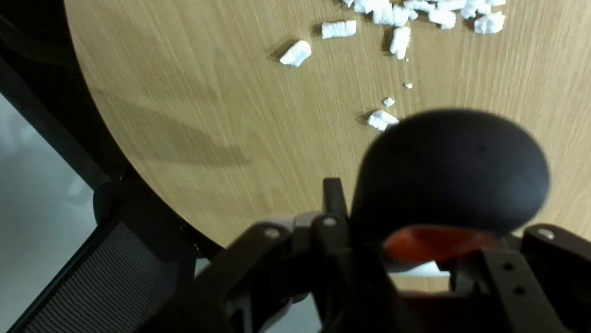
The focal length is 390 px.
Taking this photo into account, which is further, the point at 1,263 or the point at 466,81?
the point at 1,263

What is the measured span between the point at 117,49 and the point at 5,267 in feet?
3.69

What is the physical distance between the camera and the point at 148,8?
0.38 metres

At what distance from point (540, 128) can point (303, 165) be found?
283 mm

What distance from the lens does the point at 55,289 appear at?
61.3cm

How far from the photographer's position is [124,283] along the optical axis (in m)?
0.73

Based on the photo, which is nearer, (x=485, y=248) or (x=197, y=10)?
(x=485, y=248)

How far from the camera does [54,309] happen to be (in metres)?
0.61

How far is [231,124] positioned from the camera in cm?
46.7

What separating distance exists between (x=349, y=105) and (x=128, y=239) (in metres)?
0.54

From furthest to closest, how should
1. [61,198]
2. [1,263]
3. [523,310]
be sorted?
1. [61,198]
2. [1,263]
3. [523,310]

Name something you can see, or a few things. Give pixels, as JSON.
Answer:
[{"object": "brush", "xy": [448, 171]}]

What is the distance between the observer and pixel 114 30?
39.4 centimetres

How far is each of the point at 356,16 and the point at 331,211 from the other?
277 mm

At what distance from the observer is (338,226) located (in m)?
0.12

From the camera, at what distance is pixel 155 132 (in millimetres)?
485

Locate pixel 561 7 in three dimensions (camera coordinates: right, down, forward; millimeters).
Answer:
(239, -142, 344)

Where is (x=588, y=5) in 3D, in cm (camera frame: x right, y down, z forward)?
(26.0, -14.3, 34.0)
